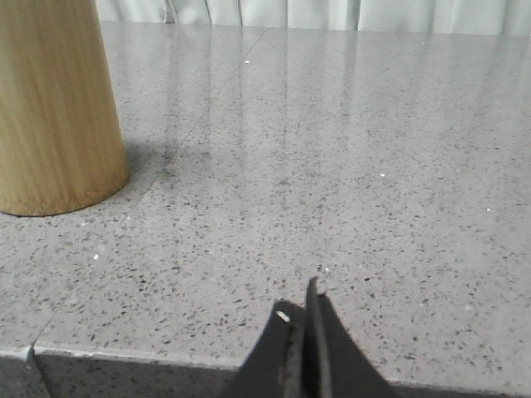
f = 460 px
Counting only the direction the gripper points, the taller tan bamboo cylinder @ x=60, y=149 is ahead of the jaw tips by 14.2 centimetres.
Lining the jaws up with the taller tan bamboo cylinder @ x=60, y=149 requires a translation of 12.8 centimetres to the left and 1.4 centimetres up.
